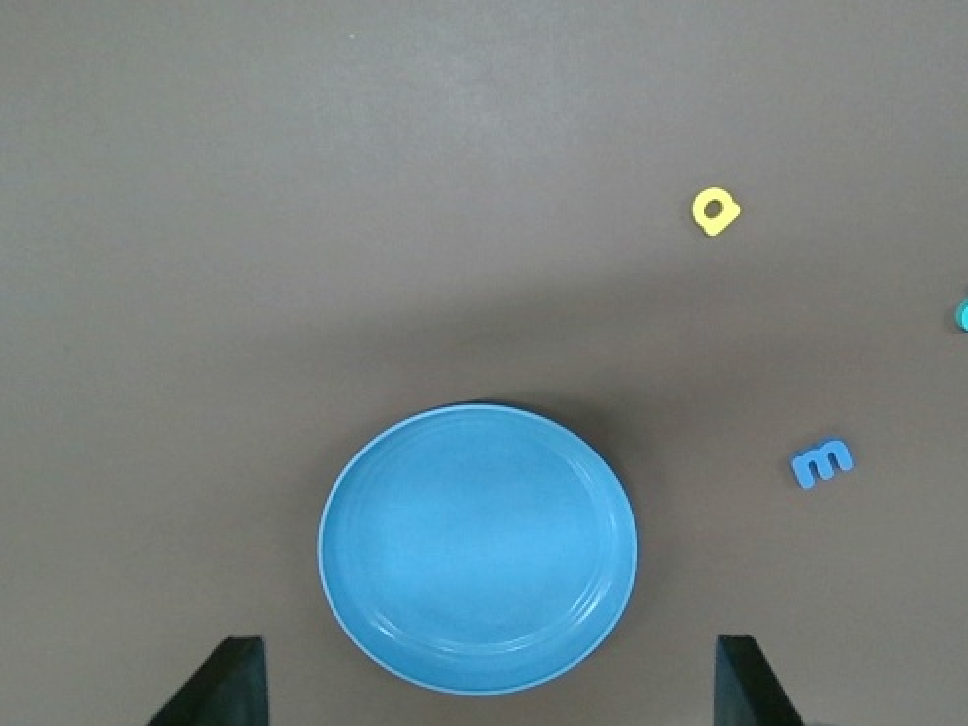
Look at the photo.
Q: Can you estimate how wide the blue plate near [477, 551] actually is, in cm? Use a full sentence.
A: The blue plate near [477, 551] measures 19.7 centimeters across.
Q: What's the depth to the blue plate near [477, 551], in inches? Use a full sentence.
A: Measured from the camera, the blue plate near [477, 551] is 19.4 inches away.
